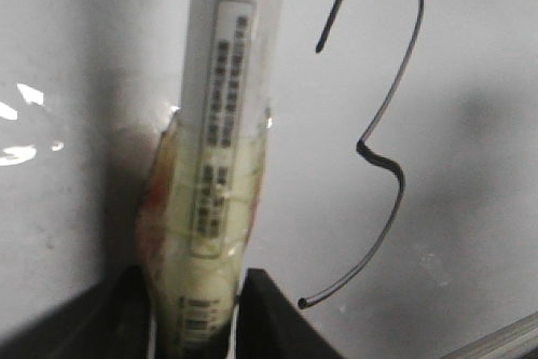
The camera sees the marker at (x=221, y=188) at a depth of 8.1 cm.
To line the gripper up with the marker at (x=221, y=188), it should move 0.4 cm right and 3.8 cm up.
